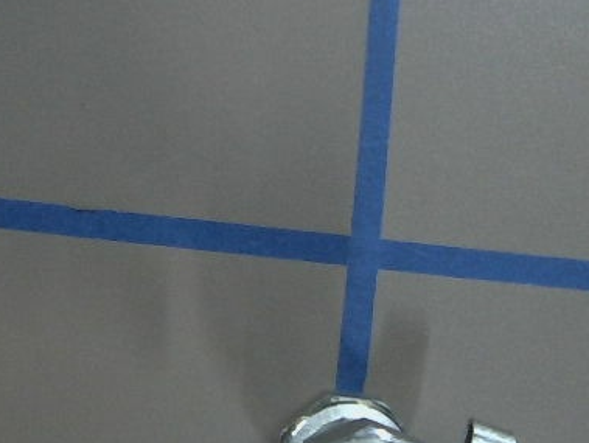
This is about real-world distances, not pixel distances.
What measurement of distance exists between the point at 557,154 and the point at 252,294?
0.112 metres

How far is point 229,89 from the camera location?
0.241 m

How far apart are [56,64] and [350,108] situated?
10.0cm

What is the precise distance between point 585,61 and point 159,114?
5.66 inches

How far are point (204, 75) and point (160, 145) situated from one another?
0.091 feet

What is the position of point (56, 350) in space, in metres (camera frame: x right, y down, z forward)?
(-0.078, 0.043, 0.241)

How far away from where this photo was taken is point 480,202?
239mm

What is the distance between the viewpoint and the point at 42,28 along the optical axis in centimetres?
24.2

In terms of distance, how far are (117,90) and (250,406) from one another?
0.114 meters

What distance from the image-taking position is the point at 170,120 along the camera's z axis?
241 mm

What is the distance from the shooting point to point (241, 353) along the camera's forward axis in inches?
9.43

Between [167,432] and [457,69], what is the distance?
154mm

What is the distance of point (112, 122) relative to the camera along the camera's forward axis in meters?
0.241

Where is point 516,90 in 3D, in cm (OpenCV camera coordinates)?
(7.4, -4.4, 24.0)

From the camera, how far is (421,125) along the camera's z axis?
24.0 centimetres

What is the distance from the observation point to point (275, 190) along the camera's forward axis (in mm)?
240

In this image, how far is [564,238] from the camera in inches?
9.39

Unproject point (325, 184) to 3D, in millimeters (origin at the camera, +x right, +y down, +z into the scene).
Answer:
(10, -12, 240)
